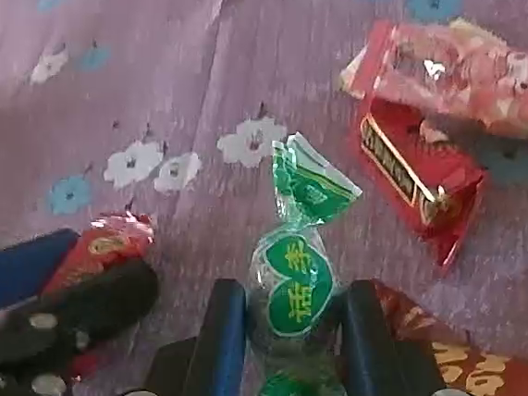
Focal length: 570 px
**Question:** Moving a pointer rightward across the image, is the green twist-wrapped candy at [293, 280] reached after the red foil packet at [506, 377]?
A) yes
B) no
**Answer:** B)

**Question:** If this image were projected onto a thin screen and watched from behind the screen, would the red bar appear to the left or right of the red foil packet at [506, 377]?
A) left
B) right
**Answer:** B)

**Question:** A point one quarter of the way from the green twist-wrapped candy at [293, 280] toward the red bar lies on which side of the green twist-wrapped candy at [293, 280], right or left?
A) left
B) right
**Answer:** B)

